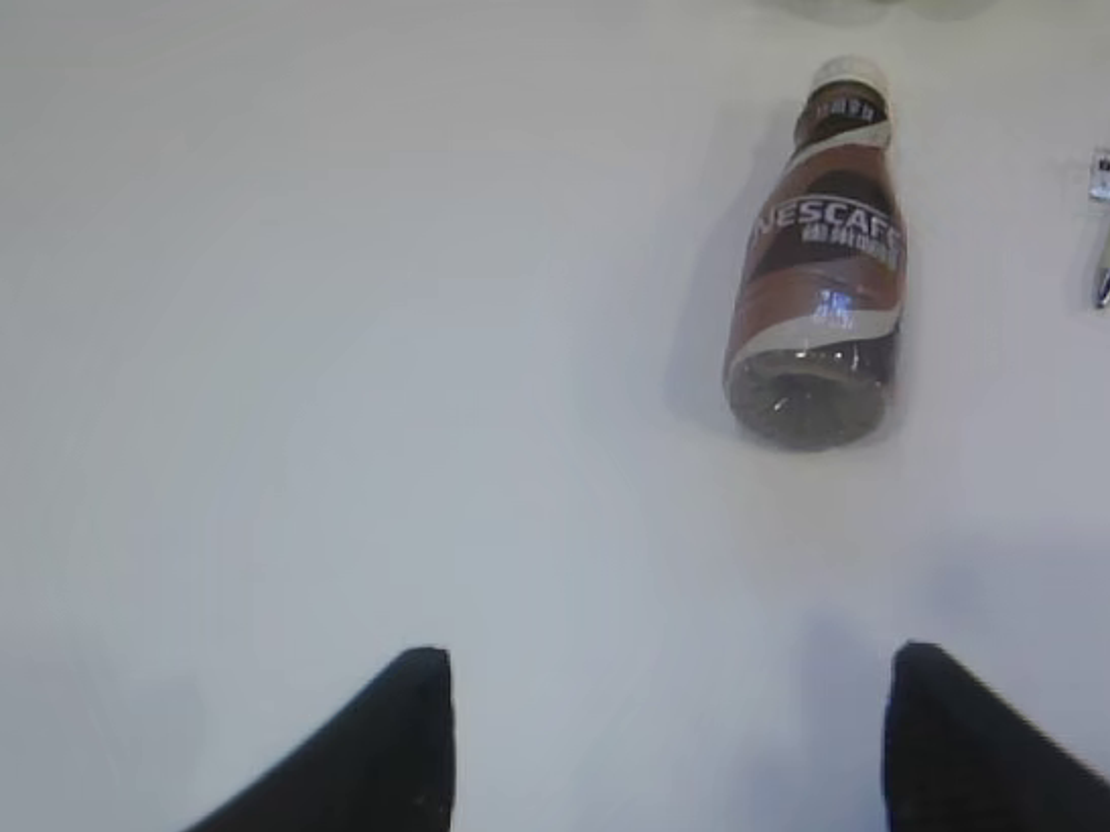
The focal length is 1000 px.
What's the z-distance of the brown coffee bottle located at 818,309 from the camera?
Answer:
31.8 cm
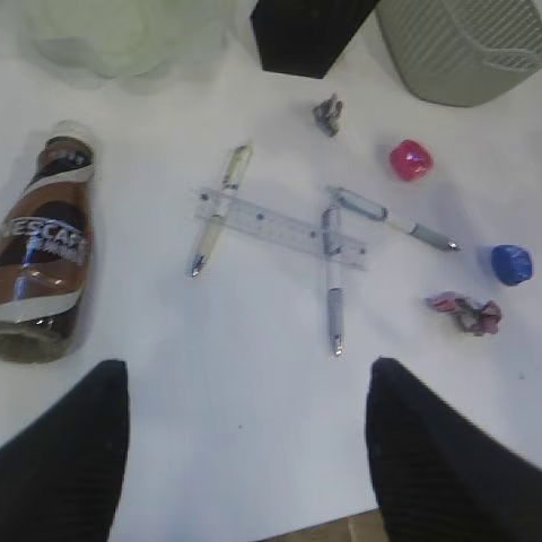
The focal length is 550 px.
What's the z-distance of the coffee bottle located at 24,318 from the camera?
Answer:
30.0 cm
